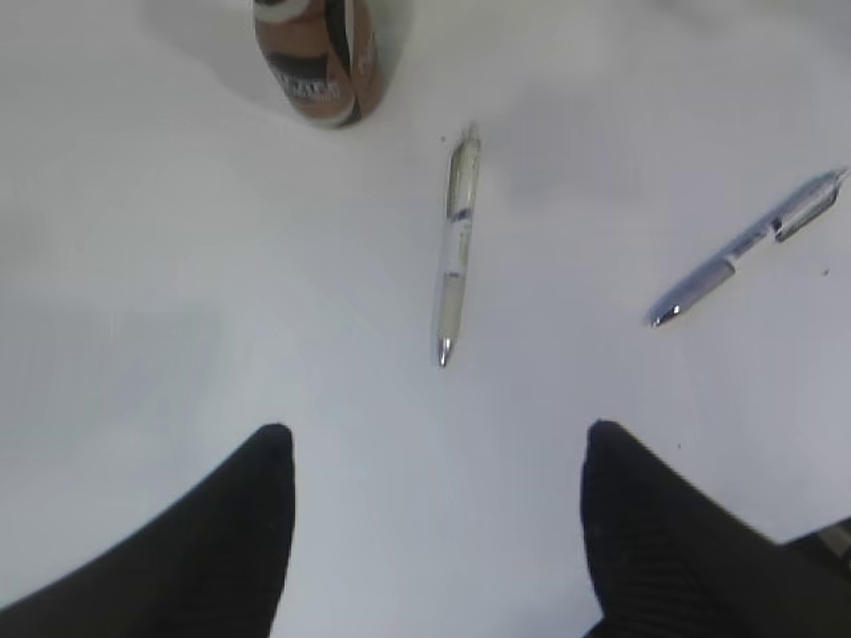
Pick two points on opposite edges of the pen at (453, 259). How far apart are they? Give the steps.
Physical size ≈ 14.3 cm
Edge pixels: (442, 367), (468, 129)
Size in the image = √((468 - 442)² + (367 - 129)²) = 239 px
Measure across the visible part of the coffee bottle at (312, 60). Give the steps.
Physical size ≈ 5.6 cm
Edge pixels: (270, 67), (376, 51)
Size in the image = √((376 - 270)² + (67 - 51)²) = 107 px
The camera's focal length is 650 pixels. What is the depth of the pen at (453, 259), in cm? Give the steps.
Depth = focal length · physical size / size in the image = 650 · 14.3 / 239 = 38.9 cm
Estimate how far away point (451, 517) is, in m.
0.361
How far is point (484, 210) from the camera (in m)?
0.385
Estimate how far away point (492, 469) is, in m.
0.364
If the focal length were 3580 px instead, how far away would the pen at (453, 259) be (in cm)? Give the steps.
Depth = focal length · physical size / size in the image = 3580 · 14.3 / 239 = 214.2 cm
